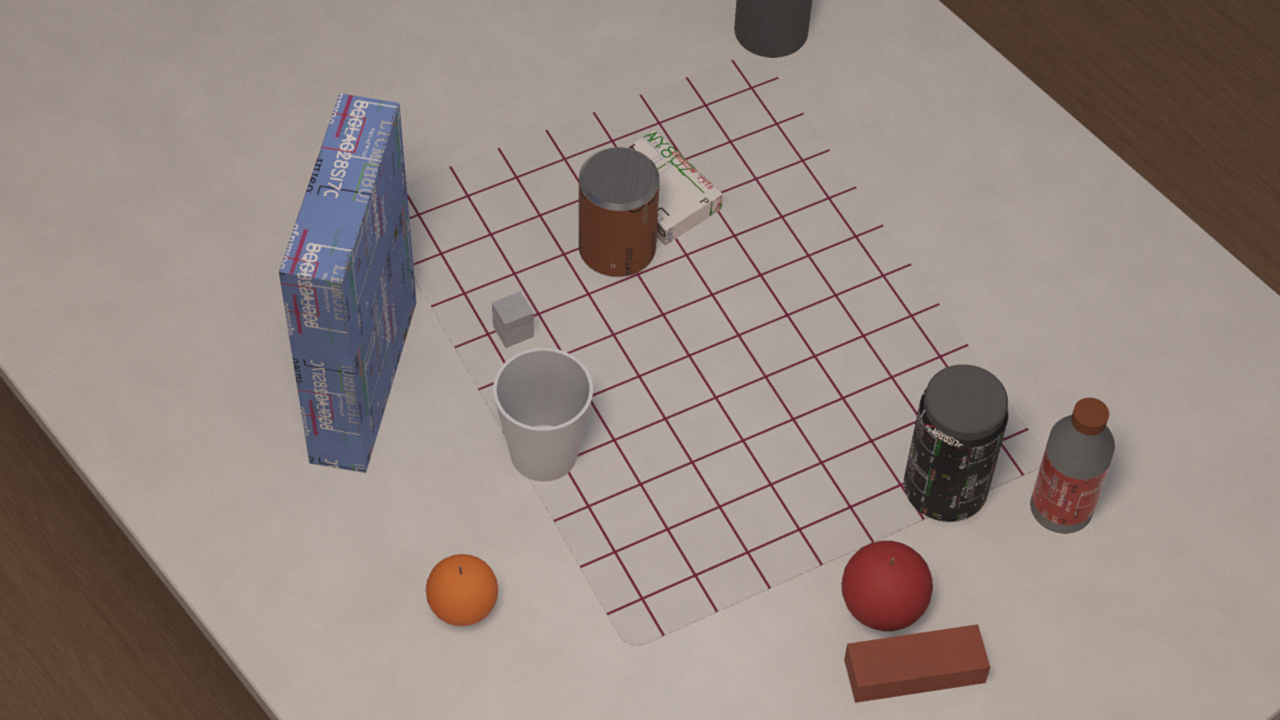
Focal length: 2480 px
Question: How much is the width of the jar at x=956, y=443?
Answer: 0.07 m

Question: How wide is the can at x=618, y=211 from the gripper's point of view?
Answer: 0.07 m

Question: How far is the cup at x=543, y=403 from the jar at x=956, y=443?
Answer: 0.38 m

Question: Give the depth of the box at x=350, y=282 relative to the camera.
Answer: 2.00 m

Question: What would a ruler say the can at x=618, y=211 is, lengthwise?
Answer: 0.12 m

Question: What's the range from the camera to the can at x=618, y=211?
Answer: 2.25 m

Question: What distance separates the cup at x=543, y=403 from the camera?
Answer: 2.21 m

